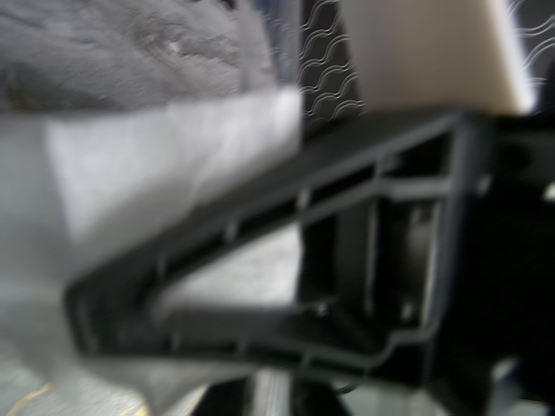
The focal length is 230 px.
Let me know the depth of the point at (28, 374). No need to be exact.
The camera is 143 millimeters from the point at (28, 374).
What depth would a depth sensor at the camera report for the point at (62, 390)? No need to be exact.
That's 153 millimeters.
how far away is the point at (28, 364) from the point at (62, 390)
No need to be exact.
About 26 millimeters.
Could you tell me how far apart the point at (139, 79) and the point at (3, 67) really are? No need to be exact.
Approximately 107 millimeters.
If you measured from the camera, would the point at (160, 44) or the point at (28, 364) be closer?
That's the point at (28, 364).
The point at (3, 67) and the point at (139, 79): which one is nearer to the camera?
The point at (3, 67) is nearer.
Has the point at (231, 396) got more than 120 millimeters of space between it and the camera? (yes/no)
no
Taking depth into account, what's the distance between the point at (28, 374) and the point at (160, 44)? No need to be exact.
Approximately 326 millimeters.
